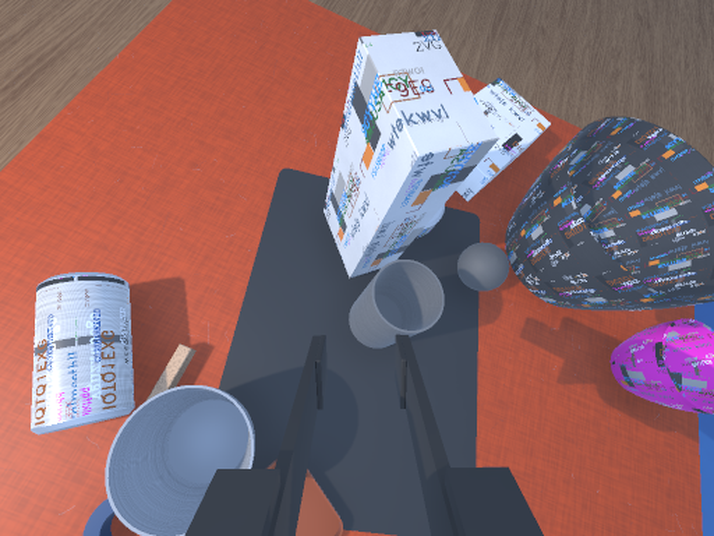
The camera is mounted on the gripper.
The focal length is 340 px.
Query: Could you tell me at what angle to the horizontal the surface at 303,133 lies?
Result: 0°
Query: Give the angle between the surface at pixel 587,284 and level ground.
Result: 82°
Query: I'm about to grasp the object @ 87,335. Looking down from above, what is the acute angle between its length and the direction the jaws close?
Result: 77°
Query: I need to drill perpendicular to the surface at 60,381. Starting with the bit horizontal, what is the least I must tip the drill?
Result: 88°
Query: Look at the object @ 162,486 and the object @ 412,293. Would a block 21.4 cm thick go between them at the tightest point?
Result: No
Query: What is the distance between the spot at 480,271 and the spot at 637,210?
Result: 25.3 cm
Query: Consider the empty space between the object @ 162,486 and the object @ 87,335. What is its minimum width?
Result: 2.5 cm
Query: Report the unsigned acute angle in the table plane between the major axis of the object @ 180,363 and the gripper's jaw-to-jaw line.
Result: 68°
